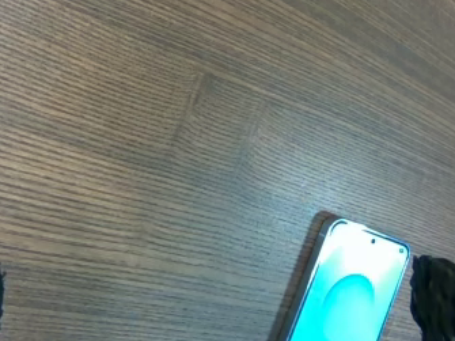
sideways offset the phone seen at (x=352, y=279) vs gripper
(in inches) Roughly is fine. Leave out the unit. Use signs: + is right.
3
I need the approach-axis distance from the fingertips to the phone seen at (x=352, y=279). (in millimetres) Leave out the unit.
115
